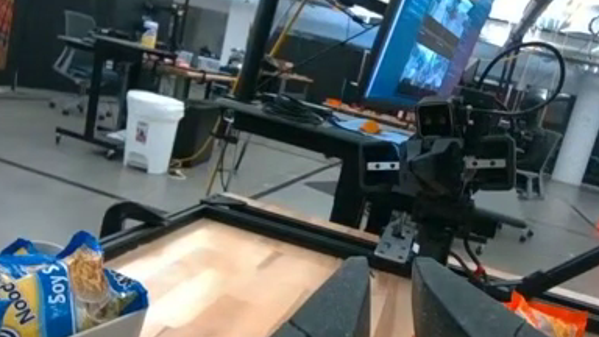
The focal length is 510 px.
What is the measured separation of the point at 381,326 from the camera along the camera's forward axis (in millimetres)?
560

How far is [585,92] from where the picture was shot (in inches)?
199.75

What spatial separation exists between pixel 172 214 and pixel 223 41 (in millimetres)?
4967

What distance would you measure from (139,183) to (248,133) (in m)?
2.965

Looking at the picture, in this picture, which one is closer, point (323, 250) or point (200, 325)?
point (200, 325)

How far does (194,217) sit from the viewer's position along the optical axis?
2.631ft

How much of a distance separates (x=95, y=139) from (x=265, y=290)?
180.43 inches

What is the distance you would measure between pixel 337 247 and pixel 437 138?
0.918 ft

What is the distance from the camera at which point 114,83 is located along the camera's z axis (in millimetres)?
5179

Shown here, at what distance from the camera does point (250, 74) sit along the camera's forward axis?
1.317 m

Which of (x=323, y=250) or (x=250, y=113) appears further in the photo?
(x=250, y=113)

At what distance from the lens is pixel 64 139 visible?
4911mm

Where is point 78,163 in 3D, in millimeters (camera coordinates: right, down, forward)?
(-1782, -39, 4281)

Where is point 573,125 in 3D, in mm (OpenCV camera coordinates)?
(2922, -462, 5159)

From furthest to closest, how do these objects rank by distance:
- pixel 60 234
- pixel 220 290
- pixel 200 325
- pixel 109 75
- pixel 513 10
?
pixel 109 75 > pixel 513 10 > pixel 60 234 > pixel 220 290 > pixel 200 325

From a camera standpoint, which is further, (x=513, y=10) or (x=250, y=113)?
(x=513, y=10)

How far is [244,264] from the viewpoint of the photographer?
0.664m

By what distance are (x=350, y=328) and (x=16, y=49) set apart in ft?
20.462

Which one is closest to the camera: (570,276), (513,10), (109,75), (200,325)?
(200,325)

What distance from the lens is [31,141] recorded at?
459.7 cm

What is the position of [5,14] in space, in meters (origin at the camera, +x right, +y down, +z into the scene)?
(-2.888, -1.512, 5.312)

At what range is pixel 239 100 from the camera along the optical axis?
53.47 inches

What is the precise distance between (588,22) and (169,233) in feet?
17.791
